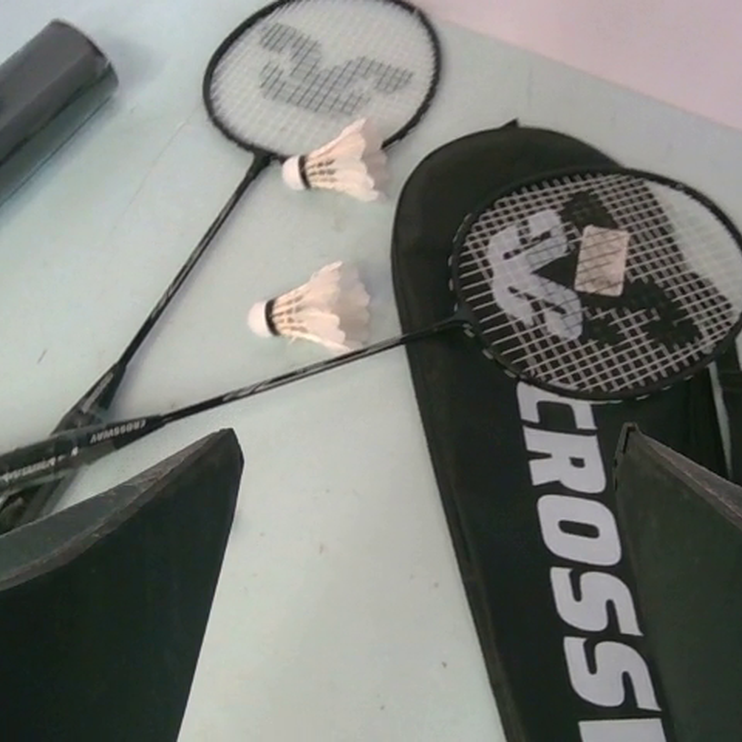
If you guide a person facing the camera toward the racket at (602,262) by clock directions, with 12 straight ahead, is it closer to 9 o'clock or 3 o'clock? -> 9 o'clock
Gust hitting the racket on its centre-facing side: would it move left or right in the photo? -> right
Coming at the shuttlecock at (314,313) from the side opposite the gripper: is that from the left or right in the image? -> left
